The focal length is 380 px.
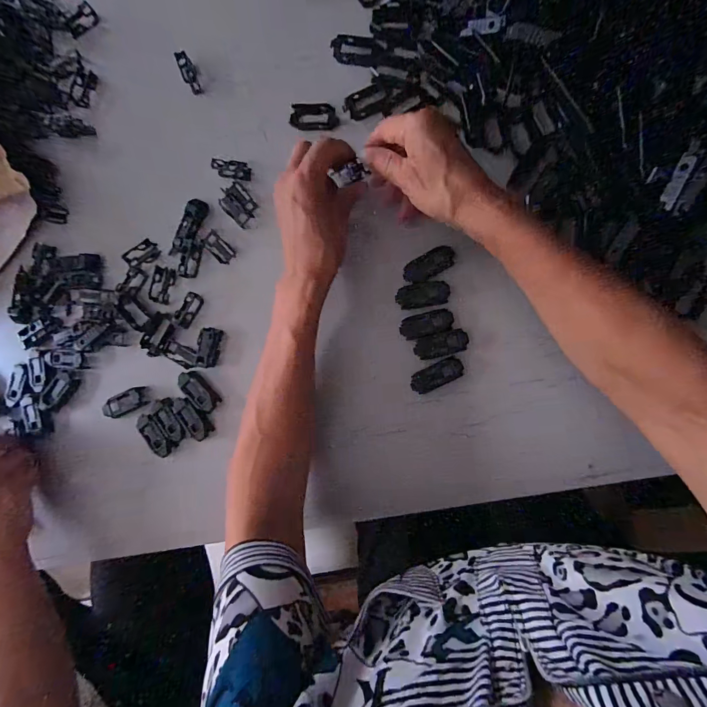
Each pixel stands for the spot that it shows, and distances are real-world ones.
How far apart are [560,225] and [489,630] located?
32.5 cm

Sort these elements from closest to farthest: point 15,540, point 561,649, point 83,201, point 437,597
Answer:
point 561,649
point 437,597
point 15,540
point 83,201

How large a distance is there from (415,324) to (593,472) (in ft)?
0.682

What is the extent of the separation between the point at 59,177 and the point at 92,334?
0.636 ft

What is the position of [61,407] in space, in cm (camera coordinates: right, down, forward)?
(-32.7, 6.1, 42.2)

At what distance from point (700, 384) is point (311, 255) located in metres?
0.291

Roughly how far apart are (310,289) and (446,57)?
0.862 ft

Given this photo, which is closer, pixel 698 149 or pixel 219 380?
pixel 698 149

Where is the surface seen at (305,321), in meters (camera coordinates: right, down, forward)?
(-0.042, -0.028, 0.327)

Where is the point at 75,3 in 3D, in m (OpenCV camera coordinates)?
(-0.328, -0.413, 0.445)

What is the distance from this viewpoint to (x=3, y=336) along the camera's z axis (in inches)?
17.19

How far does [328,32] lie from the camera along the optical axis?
39.5cm

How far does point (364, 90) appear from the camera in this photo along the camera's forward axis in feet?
1.259

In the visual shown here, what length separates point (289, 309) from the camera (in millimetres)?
332

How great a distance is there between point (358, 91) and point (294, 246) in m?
0.193

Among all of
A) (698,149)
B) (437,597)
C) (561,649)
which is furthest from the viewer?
(698,149)

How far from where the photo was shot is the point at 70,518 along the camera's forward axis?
424 mm

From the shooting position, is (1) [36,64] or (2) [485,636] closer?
(2) [485,636]

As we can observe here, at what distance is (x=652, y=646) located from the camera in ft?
0.634

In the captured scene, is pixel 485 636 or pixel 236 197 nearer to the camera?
pixel 485 636

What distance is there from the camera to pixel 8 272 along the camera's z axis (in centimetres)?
44.0

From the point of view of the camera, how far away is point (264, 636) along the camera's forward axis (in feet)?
0.752

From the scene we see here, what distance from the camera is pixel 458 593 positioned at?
0.256 m
